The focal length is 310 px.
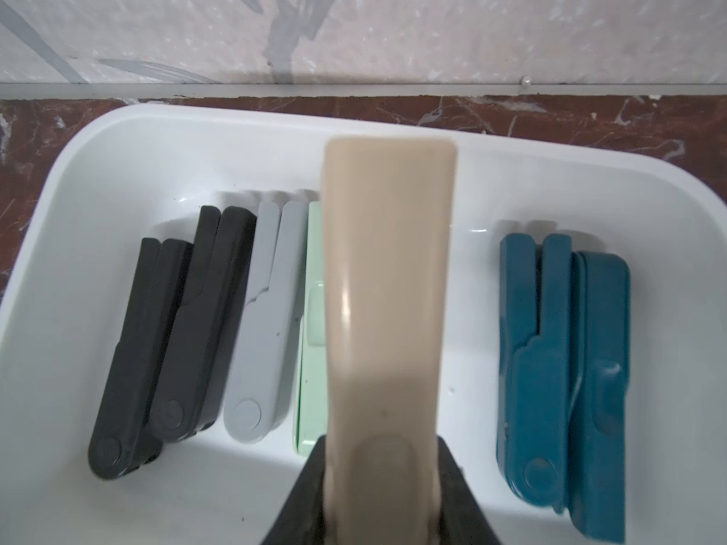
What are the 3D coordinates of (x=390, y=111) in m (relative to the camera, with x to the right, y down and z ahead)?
(0.021, -0.119, 0.241)

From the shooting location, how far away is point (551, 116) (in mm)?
223

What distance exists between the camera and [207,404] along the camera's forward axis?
19.5cm

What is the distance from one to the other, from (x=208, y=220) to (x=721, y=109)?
0.370 m

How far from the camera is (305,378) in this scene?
17.9 centimetres

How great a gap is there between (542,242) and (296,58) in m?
0.233

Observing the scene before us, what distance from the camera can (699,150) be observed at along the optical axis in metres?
0.205

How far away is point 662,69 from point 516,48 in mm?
115

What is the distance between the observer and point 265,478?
203mm

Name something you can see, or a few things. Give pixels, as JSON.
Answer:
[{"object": "beige pliers", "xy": [385, 283]}]

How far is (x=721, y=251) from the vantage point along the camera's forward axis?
0.130 meters

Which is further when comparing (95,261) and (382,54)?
(382,54)

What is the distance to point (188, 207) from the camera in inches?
9.52

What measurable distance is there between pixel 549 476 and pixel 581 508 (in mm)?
20

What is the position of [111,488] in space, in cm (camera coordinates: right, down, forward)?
(-16.5, 13.2, 20.7)

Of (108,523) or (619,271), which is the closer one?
(619,271)

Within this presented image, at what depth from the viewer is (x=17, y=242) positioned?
263 mm

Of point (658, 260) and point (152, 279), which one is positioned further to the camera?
point (152, 279)
